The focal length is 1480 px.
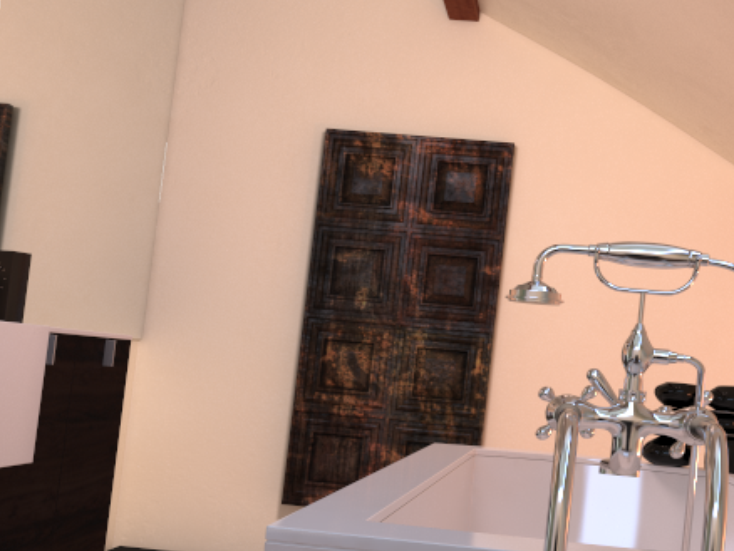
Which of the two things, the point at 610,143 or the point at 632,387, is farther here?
the point at 610,143

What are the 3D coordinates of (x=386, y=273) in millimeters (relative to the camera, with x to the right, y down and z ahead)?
(66, -5, 5004)

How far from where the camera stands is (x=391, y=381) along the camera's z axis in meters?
4.96

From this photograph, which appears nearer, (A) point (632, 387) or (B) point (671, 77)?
(A) point (632, 387)

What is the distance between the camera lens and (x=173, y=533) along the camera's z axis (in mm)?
5093

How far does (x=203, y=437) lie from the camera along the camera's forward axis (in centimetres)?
510

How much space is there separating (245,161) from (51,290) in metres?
1.15

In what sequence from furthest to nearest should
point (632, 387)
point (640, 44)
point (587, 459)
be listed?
point (640, 44), point (587, 459), point (632, 387)

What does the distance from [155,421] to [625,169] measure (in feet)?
5.97

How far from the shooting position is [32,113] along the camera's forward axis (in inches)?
155

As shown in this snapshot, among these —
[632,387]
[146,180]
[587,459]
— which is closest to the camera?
[632,387]

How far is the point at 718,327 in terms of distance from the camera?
16.1ft

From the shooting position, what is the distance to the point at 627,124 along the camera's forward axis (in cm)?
500

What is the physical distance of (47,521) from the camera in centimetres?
328

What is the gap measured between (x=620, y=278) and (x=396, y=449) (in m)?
0.95

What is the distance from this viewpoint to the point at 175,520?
5.09 m

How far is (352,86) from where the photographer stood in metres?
5.14

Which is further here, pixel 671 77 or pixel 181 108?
pixel 181 108

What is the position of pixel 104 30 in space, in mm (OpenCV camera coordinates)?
(-772, -721, 4435)

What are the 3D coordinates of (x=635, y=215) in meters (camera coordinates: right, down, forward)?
(0.91, -0.20, 4.97)

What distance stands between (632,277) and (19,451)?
2644mm

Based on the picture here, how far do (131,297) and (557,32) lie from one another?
164 cm

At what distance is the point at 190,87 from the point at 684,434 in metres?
3.68
